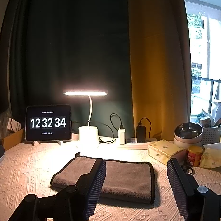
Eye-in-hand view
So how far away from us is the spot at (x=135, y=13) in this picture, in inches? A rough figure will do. 22 in
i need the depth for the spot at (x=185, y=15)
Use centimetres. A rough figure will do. 46 cm
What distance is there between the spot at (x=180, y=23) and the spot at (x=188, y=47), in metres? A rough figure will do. 0.11 m
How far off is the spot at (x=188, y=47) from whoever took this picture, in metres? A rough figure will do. 0.51 m
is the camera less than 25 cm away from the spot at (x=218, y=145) no
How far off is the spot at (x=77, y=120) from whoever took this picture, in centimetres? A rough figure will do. 75 cm
